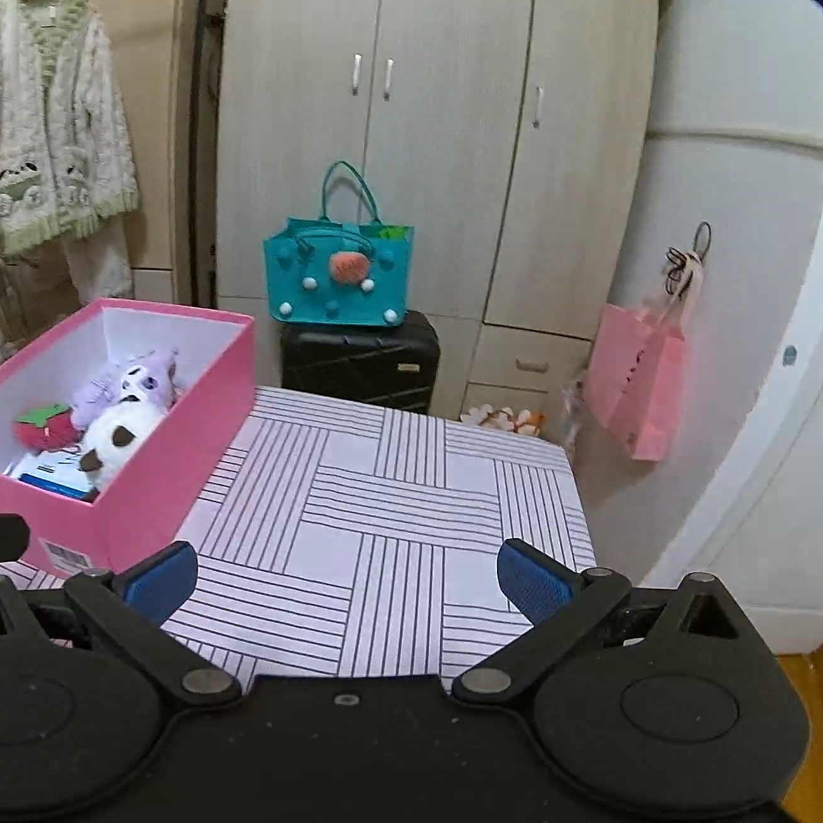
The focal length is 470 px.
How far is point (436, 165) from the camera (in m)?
0.943
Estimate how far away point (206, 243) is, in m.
1.261
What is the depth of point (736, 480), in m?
0.623
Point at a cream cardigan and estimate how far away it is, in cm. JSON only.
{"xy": [34, 149], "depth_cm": 68.9}
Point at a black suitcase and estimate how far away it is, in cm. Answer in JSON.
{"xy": [378, 367], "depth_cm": 102.1}
